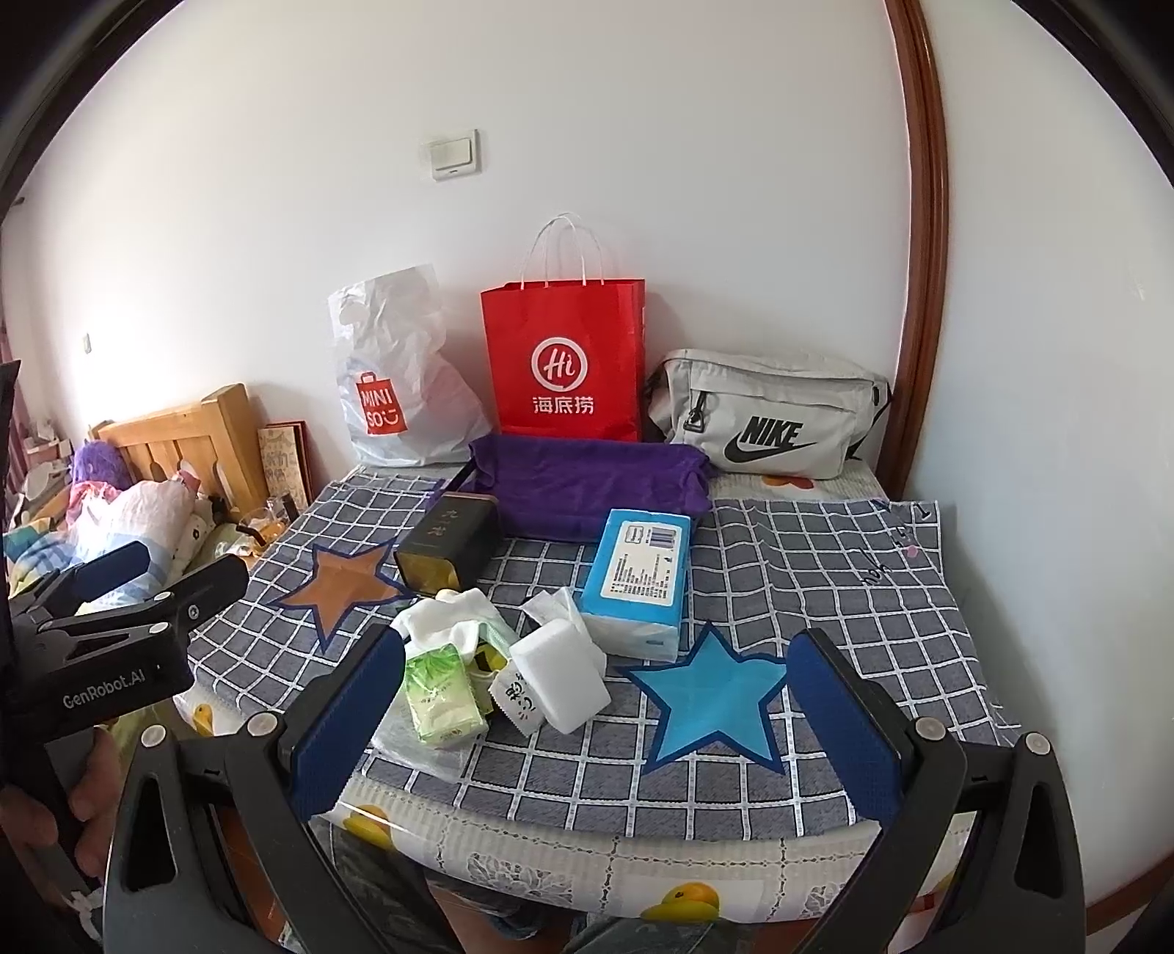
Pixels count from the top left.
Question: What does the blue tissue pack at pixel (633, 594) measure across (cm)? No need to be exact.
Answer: The blue tissue pack at pixel (633, 594): about 9 centimetres.

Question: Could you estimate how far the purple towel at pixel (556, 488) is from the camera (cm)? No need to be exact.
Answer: I'd estimate 64 centimetres.

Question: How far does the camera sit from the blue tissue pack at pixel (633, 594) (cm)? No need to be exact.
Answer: Somewhere near 39 centimetres.

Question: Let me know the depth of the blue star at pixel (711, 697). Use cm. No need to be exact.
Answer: About 35 centimetres.

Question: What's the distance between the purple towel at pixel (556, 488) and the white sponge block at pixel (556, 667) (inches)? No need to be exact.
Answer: They're about 14 inches apart.

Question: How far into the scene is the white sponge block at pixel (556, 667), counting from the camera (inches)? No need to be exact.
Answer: About 13 inches.

